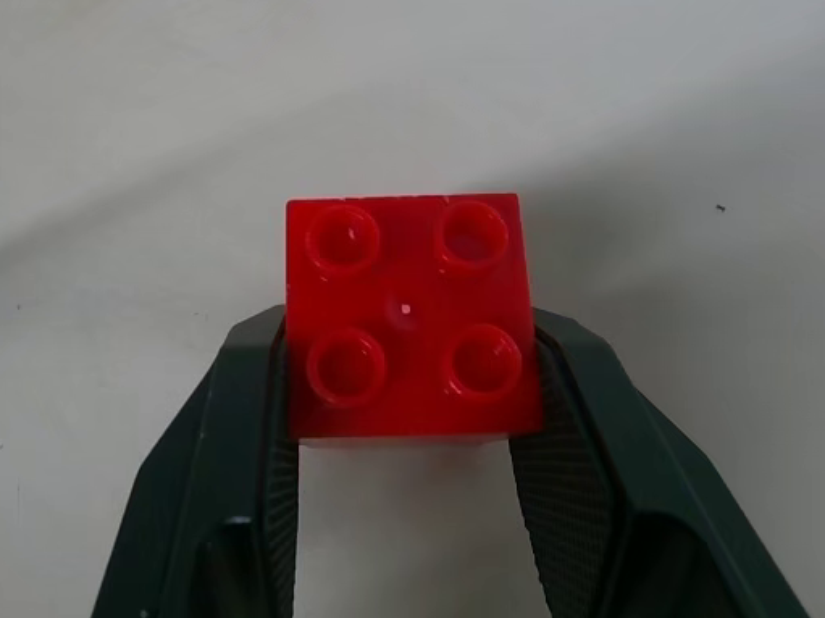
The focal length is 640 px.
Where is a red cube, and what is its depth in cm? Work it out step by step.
Pixel: (409, 320)
Edges: (288, 321), (531, 314)
Size in pixels = √((531 - 288)² + (321 - 314)²) = 243 px
True size ≈ 3.0 cm
Depth = focal length · true size / size in pixels = 640 · 3.0 / 243 = 7.9 cm
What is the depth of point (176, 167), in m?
0.12
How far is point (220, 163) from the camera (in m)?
0.12
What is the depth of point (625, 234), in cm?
10.9
